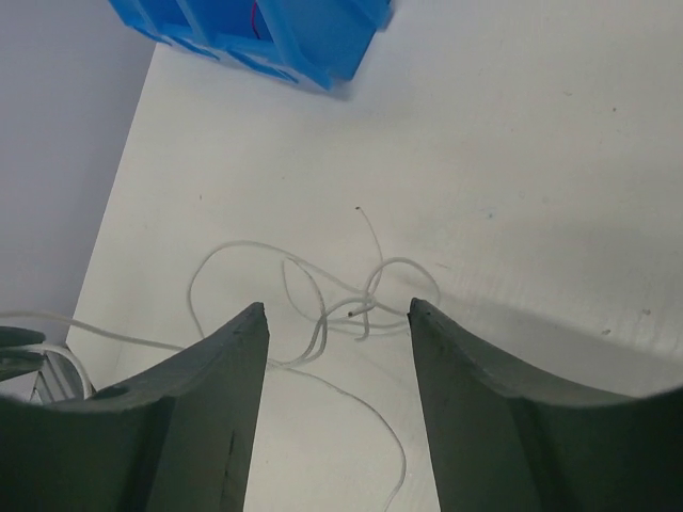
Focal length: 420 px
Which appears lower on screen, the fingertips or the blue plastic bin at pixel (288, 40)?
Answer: the fingertips
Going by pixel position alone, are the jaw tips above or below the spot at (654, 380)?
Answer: above
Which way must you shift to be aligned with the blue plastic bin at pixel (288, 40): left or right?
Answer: left
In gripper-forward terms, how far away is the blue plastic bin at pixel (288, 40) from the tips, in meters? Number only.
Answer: 0.189
